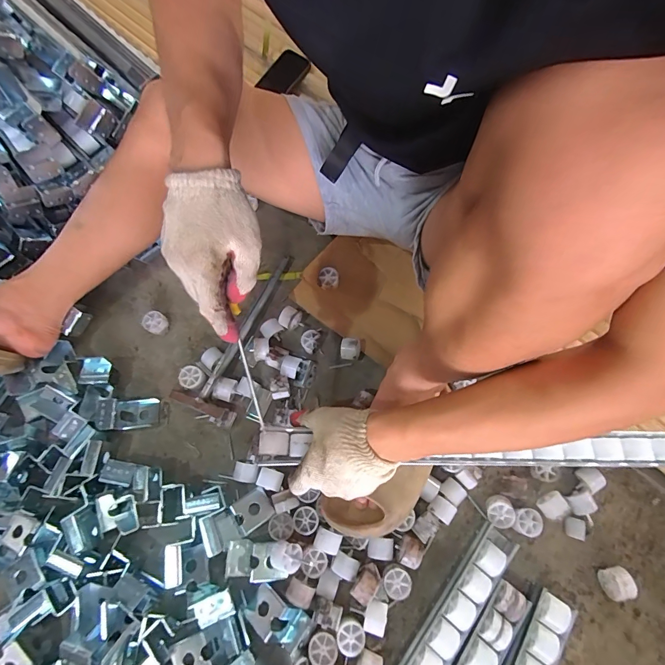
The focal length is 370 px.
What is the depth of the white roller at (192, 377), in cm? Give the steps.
Edges: (177, 377), (207, 377)
True size ≈ 4.7 cm
Size in the image = 207 - 177 = 30 px
Depth = focal length * true size / size in the image = 370 * 4.7 / 30 = 58.0 cm
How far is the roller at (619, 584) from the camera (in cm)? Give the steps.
Edges: (599, 584), (636, 584)
True size ≈ 4.8 cm
Size in the image = 636 - 599 = 37 px
Depth = focal length * true size / size in the image = 370 * 4.8 / 37 = 48.0 cm
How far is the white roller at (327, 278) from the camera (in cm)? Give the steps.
Edges: (328, 266), (328, 288)
True size ≈ 3.7 cm
Size in the image = 288 - 266 = 22 px
Depth = focal length * true size / size in the image = 370 * 3.7 / 22 = 62.2 cm
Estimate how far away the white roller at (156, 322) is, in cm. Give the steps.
Edges: (140, 323), (169, 323)
True size ≈ 4.9 cm
Size in the image = 169 - 140 = 29 px
Depth = focal length * true size / size in the image = 370 * 4.9 / 29 = 62.5 cm
